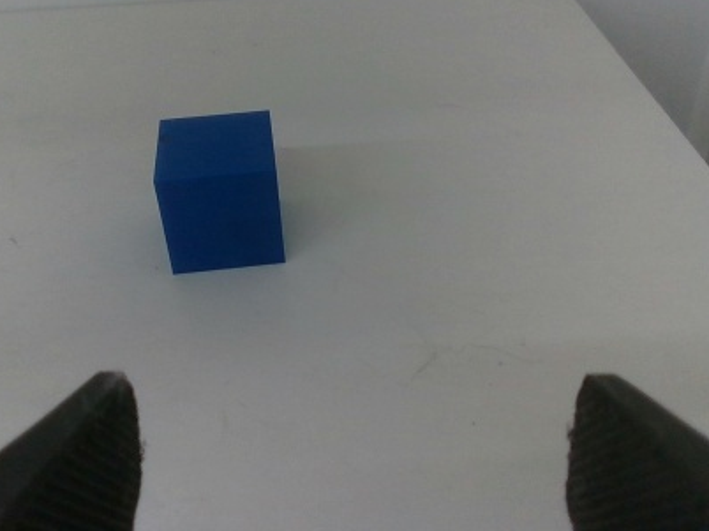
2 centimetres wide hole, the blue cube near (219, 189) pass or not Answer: No.
